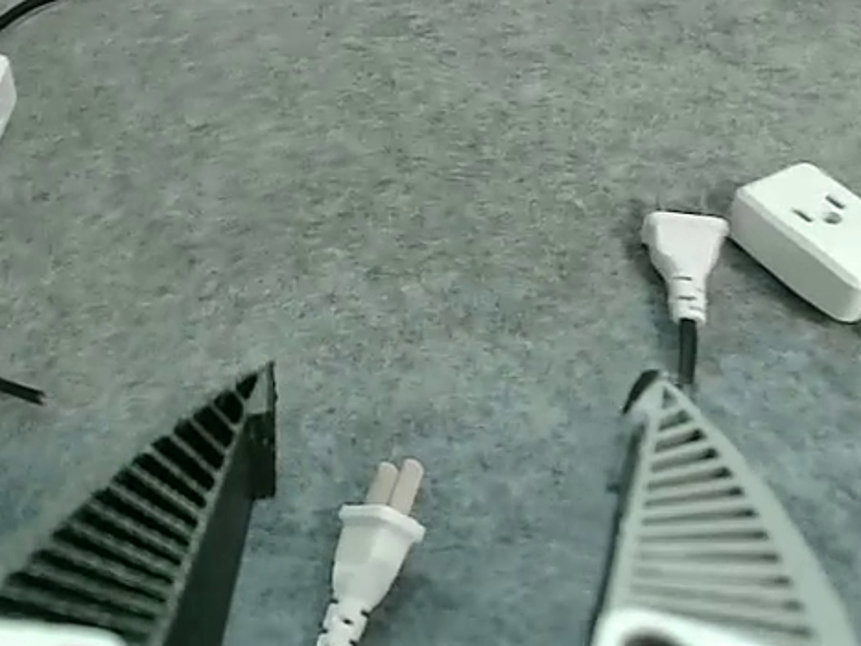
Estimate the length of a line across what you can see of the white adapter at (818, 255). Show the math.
True size ≈ 3.5 cm
Opposite edges: (793, 291), (859, 197)
Size in pixels = √((859 - 793)² + (291 - 197)²) = 115 px
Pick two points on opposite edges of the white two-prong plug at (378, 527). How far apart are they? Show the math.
True size ≈ 4.6 cm
Opposite edges: (323, 626), (416, 462)
Size in pixels = √((416 - 323)² + (626 - 462)²) = 189 px
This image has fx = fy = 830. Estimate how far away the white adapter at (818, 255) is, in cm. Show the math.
Depth = focal length × true size / size in pixels = 830 × 3.5 / 115 = 25.3 cm
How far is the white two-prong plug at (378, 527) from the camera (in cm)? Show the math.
Depth = focal length × true size / size in pixels = 830 × 4.6 / 189 = 20.2 cm
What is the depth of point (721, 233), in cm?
26.2
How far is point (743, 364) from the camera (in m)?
0.243
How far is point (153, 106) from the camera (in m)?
0.351
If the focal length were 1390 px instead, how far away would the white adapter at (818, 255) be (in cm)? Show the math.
Depth = focal length × true size / size in pixels = 1390 × 3.5 / 115 = 42.3 cm
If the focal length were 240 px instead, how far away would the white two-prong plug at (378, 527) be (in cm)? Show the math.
Depth = focal length × true size / size in pixels = 240 × 4.6 / 189 = 5.8 cm
